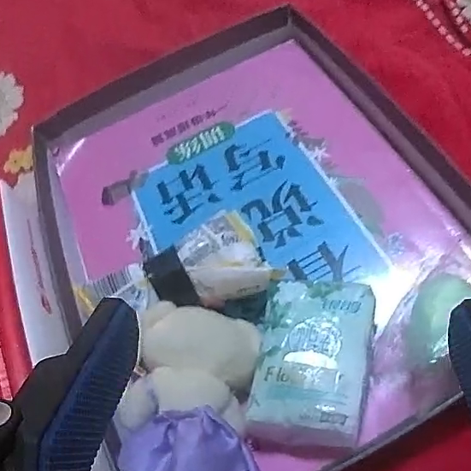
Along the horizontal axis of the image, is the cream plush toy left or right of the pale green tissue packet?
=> left
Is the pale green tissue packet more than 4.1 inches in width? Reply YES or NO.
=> NO
